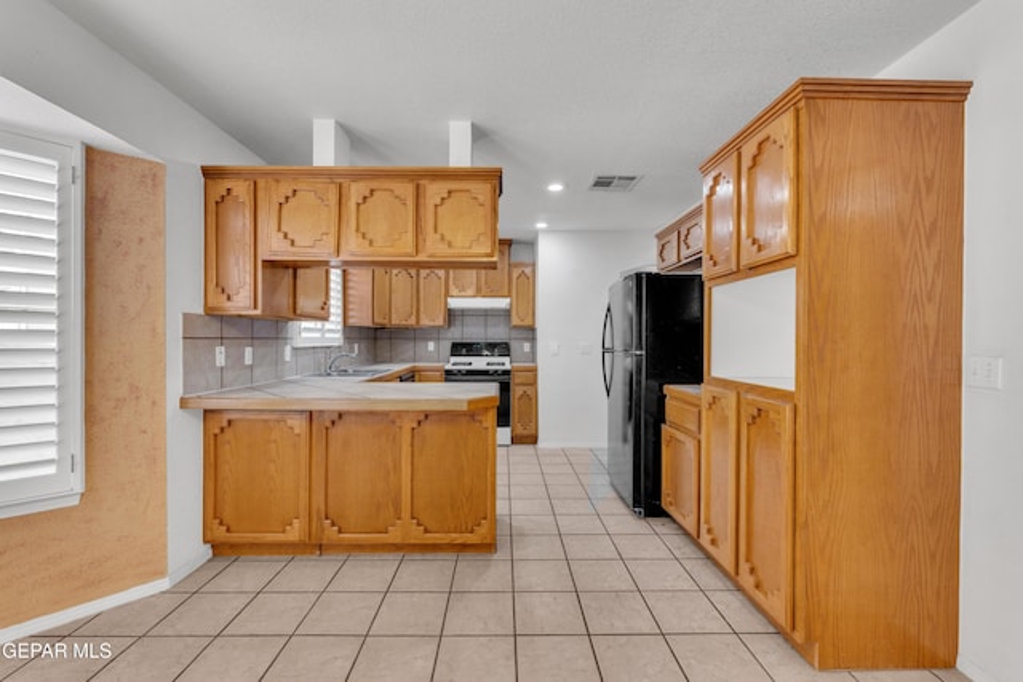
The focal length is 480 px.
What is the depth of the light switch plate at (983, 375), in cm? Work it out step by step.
Edges: (964, 373), (1003, 373)
Physical size ≈ 13.1 cm
Size in pixels = 1003 − 964 = 39 px
Distance from the camera = focal length × physical size ÷ size in pixels = 480 × 13.1 ÷ 39 = 161.2 cm
